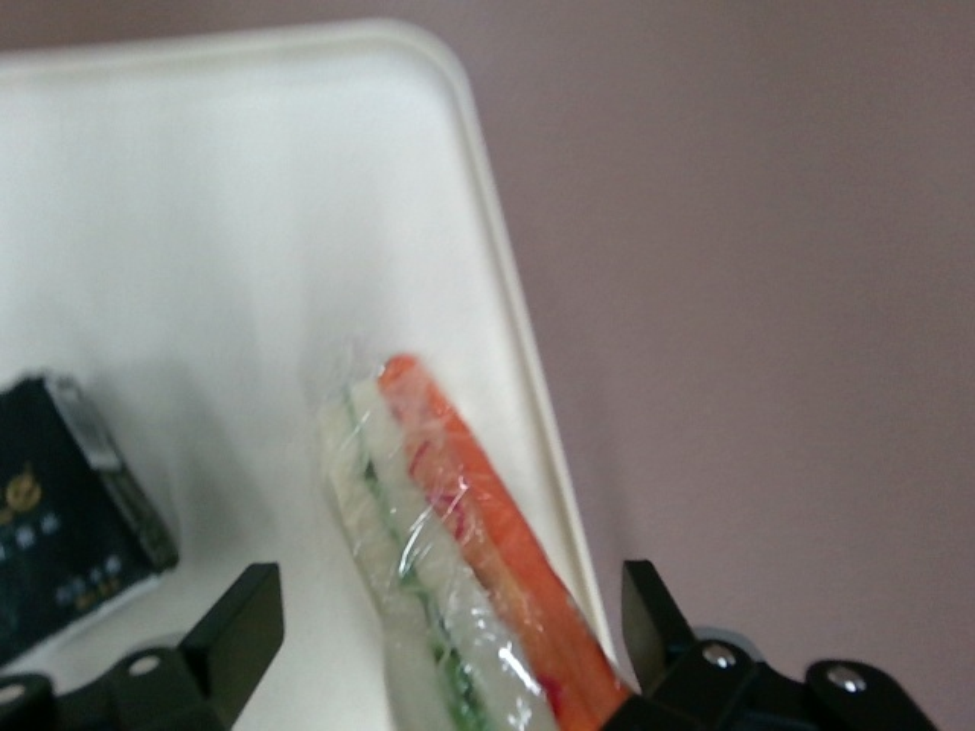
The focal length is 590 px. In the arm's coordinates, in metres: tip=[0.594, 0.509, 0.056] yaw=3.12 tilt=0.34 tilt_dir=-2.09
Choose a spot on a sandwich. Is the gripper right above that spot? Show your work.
Sandwich: at (442, 535)
Spot straight below the gripper: (447, 549)
Gap right in the picture ≈ -0.001 m
Gap up in the picture ≈ 0.005 m
Picture right, in the arm's axes = (cos(yaw), sin(yaw)) = (cos(3.12), sin(3.12)) = (-1.000, 0.022)
Picture up, in the arm's axes = (-sin(yaw), cos(yaw)) = (-0.022, -1.000)
Move = gap right × picture right + gap up × picture up = -0.001 × (-1.000, 0.022) + 0.005 × (-0.022, -1.000) = (0.001, -0.005) m
New position = tip + move = (0.594, 0.509) + (0.001, -0.005) = (0.595, 0.504) m
Length of the move = √(0.001² + (-0.005)²) = 0.005 m
Lined up (within 0.02 m)? 0.005 < 0.02, so yes
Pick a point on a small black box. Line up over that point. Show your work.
Small black box: at (69, 504)
Spot straight below the gripper: (447, 549)
Gap right in the picture ≈ -0.114 m
Gap up in the picture ≈ 0.018 m
Picture right, in the arm's axes = (cos(yaw), sin(yaw)) = (cos(3.12), sin(3.12)) = (-1.000, 0.022)
Picture up, in the arm's axes = (-sin(yaw), cos(yaw)) = (-0.022, -1.000)
Move = gap right × picture right + gap up × picture up = -0.114 × (-1.000, 0.022) + 0.018 × (-0.022, -1.000) = (0.114, -0.021) m
New position = tip + move = (0.594, 0.509) + (0.114, -0.021) = (0.708, 0.488) m
Length of the move = √(0.114² + (-0.021)²) = 0.116 m
Lined up before the move (within 0.02 m)? 0.116 ≥ 0.02, so no
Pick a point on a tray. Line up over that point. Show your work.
Tray: at (229, 229)
Spot straight below the gripper: (447, 549)
Gap right in the picture ≈ -0.081 m
Gap up in the picture ≈ 0.119 m
Picture right, in the arm's axes = (cos(yaw), sin(yaw)) = (cos(3.12), sin(3.12)) = (-1.000, 0.022)
Picture up, in the arm's axes = (-sin(yaw), cos(yaw)) = (-0.022, -1.000)
Move = gap right × picture right + gap up × picture up = -0.081 × (-1.000, 0.022) + 0.119 × (-0.022, -1.000) = (0.078, -0.121) m
New position = tip + move = (0.594, 0.509) + (0.078, -0.121) = (0.672, 0.388) m
Length of the move = √(0.078² + (-0.121)²) = 0.144 m
Lined up before the move (within 0.02 m)? 0.144 ≥ 0.02, so no
